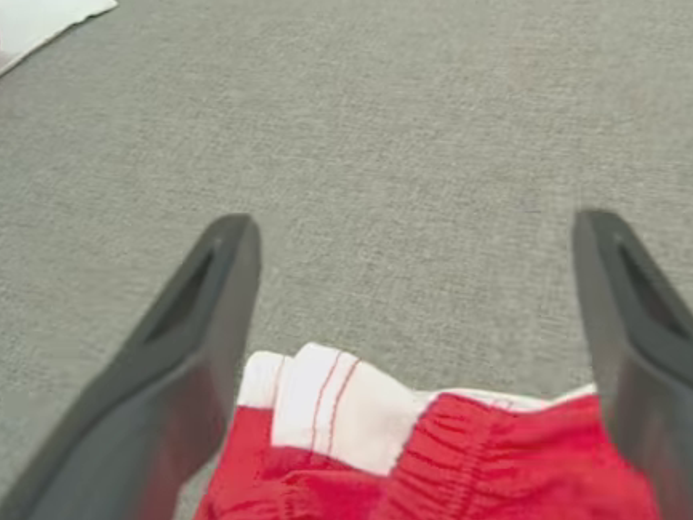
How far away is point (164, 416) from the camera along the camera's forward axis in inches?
3.23

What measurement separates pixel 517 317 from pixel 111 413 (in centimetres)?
18.7

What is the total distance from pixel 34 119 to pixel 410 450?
29.1cm

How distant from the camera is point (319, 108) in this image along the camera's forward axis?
0.342m

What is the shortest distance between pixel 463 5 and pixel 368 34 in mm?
51

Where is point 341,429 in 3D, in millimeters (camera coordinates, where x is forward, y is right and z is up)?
(227, -1, -47)

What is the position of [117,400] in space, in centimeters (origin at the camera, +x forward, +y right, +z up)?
(8.1, -2.3, -1.4)

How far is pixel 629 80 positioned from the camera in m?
0.309

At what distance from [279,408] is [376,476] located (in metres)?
0.038

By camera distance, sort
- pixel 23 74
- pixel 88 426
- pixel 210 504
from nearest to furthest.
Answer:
pixel 88 426 → pixel 210 504 → pixel 23 74

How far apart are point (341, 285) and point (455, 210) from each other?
0.049 m

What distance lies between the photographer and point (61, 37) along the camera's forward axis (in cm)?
45.0

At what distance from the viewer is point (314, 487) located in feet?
0.681

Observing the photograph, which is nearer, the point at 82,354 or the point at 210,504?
the point at 210,504

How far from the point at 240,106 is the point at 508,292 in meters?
0.163

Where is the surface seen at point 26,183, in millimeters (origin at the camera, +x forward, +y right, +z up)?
(360, -144, 35)

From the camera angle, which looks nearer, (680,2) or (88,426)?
(88,426)

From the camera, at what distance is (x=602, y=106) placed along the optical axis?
0.989 ft

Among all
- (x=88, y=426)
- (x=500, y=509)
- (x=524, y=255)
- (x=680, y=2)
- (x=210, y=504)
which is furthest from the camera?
(x=680, y=2)

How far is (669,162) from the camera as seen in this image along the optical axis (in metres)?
0.274

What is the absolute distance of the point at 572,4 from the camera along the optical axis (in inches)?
14.38

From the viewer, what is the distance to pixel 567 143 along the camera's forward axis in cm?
29.2

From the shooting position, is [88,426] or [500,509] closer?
[88,426]
